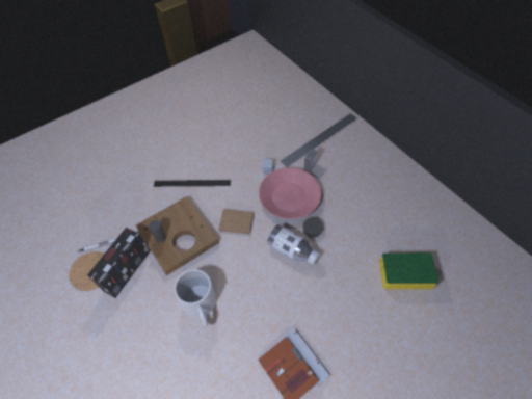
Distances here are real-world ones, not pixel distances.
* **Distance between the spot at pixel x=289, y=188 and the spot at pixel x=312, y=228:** 13.1 centimetres
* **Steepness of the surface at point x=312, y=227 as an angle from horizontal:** 1°
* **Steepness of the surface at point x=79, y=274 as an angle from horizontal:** 0°
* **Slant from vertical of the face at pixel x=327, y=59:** 0°
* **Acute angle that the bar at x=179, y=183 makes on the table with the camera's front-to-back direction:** 87°
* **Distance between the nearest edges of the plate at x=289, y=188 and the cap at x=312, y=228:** 0.9 centimetres
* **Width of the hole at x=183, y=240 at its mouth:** 5.3 centimetres
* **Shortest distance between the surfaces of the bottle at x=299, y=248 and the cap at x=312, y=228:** 2.6 centimetres
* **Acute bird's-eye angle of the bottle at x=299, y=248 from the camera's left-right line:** 34°
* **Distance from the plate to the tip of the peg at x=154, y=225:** 5.7 centimetres
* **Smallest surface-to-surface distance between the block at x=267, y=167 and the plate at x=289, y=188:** 1.2 centimetres
